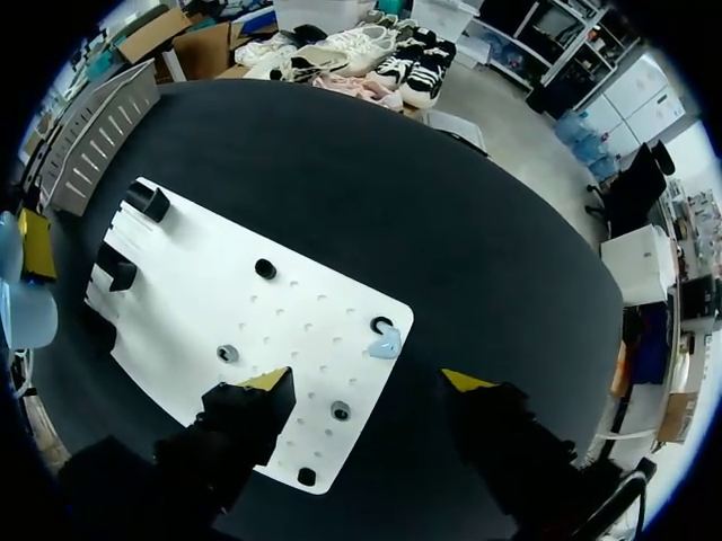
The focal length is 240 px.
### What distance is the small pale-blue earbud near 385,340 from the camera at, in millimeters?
119 millimeters or so.

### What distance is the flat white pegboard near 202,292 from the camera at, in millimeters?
136 millimeters or so.

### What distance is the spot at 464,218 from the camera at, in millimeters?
183 millimeters or so.

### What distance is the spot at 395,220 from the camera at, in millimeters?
173 millimeters or so.

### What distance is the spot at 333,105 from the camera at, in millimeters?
190 millimeters or so.

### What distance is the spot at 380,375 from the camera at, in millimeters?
144 millimeters or so.

